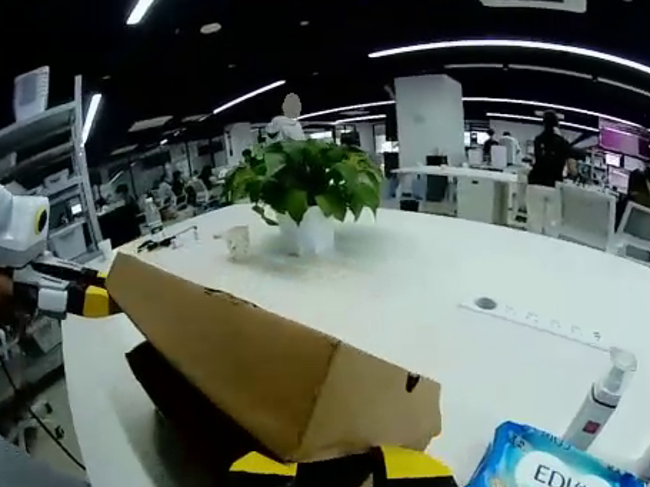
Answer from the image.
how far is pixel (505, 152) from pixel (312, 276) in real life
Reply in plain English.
They're about 5.357 m apart.
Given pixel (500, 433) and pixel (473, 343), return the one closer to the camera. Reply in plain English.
Pixel (500, 433) is the nearer one.
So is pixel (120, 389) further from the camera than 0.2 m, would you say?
yep
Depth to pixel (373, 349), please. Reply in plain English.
0.383 m from the camera.
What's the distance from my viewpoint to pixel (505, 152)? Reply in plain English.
4.551 m or so.
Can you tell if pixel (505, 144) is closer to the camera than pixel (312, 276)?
nope
